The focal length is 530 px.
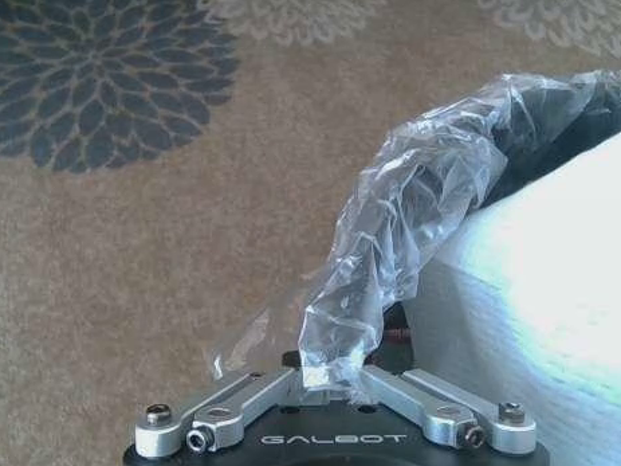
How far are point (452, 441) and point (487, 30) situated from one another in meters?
0.834

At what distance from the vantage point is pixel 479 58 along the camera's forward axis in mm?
799

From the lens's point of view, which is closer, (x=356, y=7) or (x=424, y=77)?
(x=424, y=77)

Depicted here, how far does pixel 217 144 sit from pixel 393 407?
21.11 inches

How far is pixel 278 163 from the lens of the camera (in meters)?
0.643

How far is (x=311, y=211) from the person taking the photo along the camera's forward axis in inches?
24.19

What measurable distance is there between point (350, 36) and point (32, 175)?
0.476 metres

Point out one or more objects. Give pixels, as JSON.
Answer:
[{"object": "white paper", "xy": [596, 298]}]

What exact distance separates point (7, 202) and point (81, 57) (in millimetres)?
234

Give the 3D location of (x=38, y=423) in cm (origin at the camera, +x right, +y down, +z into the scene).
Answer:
(-24.1, 16.9, 45.4)

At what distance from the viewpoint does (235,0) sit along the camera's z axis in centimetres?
78.3

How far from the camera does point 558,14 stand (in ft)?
2.912

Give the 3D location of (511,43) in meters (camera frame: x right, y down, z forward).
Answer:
(0.310, -0.292, 0.828)

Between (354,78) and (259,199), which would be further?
(354,78)

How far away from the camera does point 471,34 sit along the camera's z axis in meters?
0.825

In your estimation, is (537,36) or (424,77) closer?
(424,77)

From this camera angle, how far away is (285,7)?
2.594ft

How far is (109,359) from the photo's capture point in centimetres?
49.2
